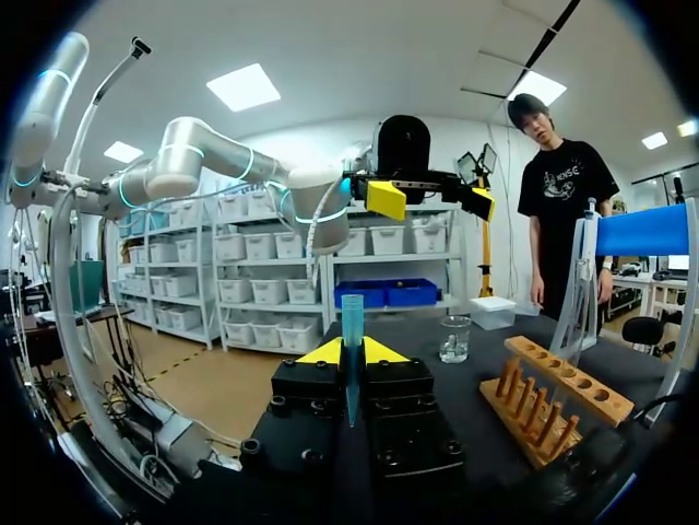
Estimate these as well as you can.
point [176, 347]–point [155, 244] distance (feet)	4.3
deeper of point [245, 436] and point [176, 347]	point [176, 347]
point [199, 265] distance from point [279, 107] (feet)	6.3
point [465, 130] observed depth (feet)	7.6
